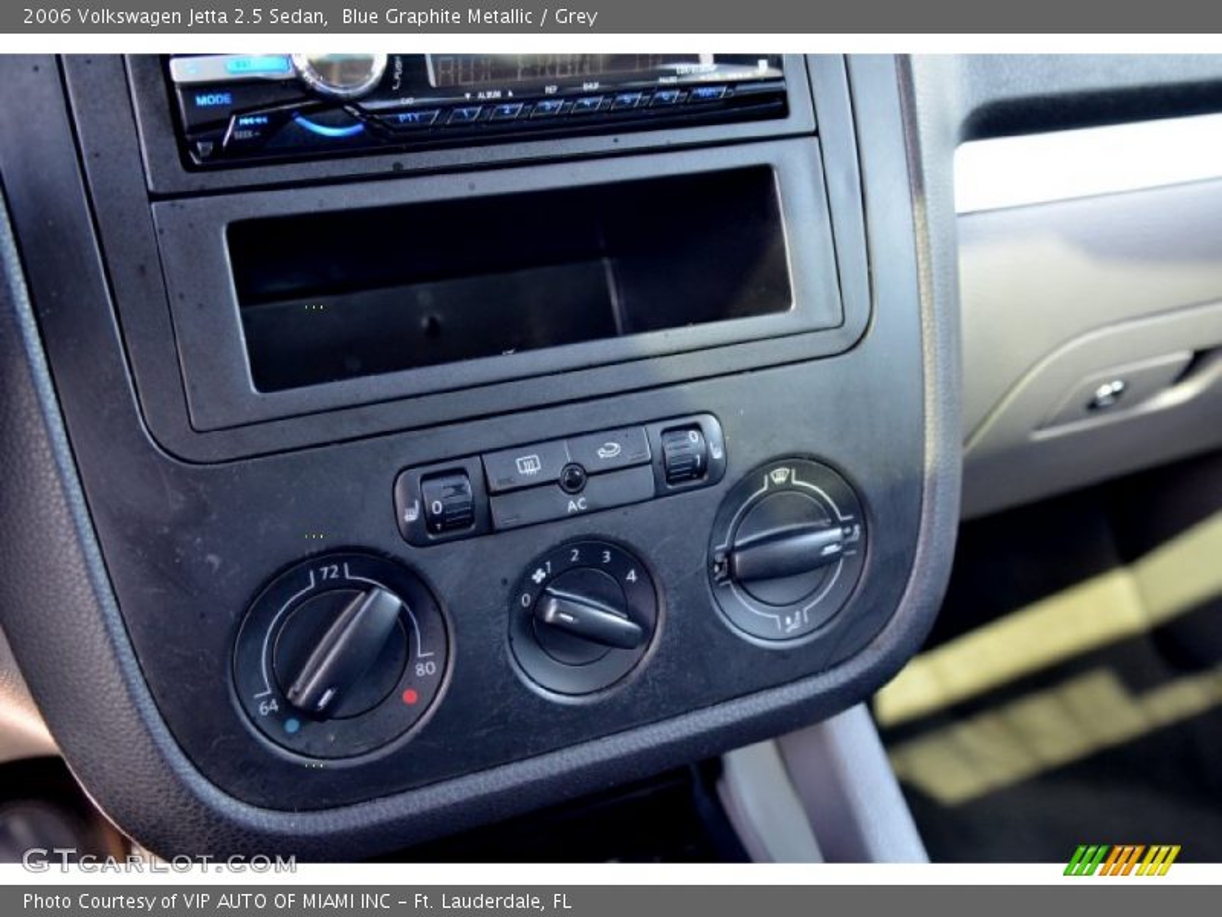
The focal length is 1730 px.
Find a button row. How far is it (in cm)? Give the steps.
Pixel: (550, 107)
Opposite edges: (379, 119), (727, 92)
Size in pixels = √((727 − 379)² + (119 − 92)²) = 349 px
True size ≈ 9.9 cm
Depth = focal length × true size ÷ size in pixels = 1730 × 9.9 ÷ 349 = 49.1 cm
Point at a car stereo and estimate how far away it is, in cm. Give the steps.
Pixel: (451, 100)
Opposite edges: (181, 109), (781, 86)
Size in pixels = √((781 − 181)² + (109 − 86)²) = 600 px
True size ≈ 16.7 cm
Depth = focal length × true size ÷ size in pixels = 1730 × 16.7 ÷ 600 = 48.2 cm
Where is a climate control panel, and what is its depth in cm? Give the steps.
Pixel: (559, 602)
Opposite edges: (234, 667), (857, 497)
Size in pixels = √((857 − 234)² + (667 − 497)²) = 646 px
True size ≈ 19.2 cm
Depth = focal length × true size ÷ size in pixels = 1730 × 19.2 ÷ 646 = 51.4 cm
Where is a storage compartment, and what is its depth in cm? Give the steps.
Pixel: (503, 272)
Opposite edges: (242, 304), (782, 236)
Size in pixels = √((782 − 242)² + (304 − 236)²) = 544 px
True size ≈ 17.0 cm
Depth = focal length × true size ÷ size in pixels = 1730 × 17.0 ÷ 544 = 54.1 cm
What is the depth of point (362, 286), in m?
0.53
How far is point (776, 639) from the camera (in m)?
0.55
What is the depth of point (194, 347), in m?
0.47
